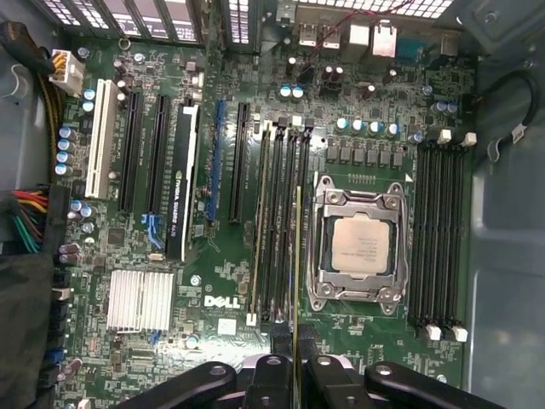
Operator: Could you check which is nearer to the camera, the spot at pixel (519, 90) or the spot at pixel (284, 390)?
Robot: the spot at pixel (284, 390)
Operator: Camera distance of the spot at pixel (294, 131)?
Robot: approximately 25.1 centimetres
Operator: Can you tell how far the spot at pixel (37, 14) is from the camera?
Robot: approximately 22.4 centimetres
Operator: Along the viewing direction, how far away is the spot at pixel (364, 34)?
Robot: approximately 24.2 centimetres
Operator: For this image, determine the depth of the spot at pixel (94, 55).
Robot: approximately 25.7 centimetres
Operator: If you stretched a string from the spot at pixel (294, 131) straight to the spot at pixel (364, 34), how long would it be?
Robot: approximately 8.6 centimetres
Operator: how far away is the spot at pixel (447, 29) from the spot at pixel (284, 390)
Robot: approximately 26.8 centimetres
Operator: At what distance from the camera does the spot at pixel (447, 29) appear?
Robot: approximately 24.4 centimetres
